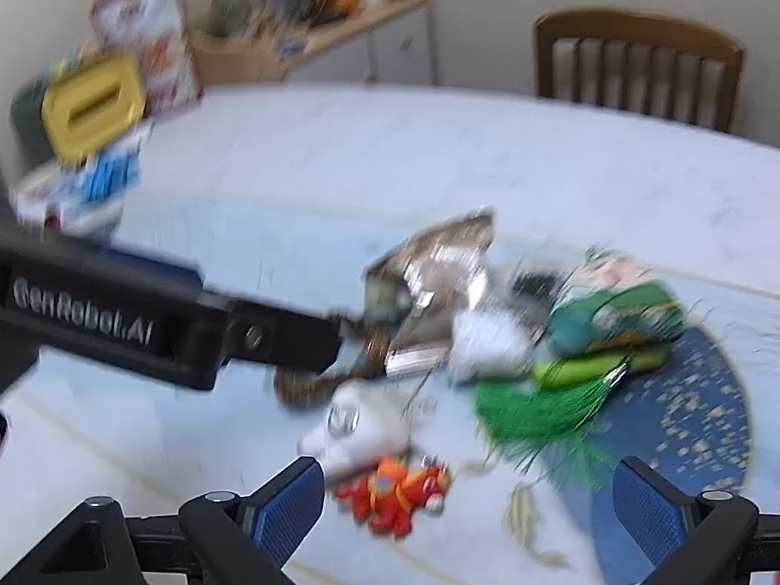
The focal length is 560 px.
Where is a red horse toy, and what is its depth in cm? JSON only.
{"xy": [386, 495], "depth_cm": 25.6}
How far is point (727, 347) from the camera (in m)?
0.33
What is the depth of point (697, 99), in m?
1.04
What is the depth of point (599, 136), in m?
0.57
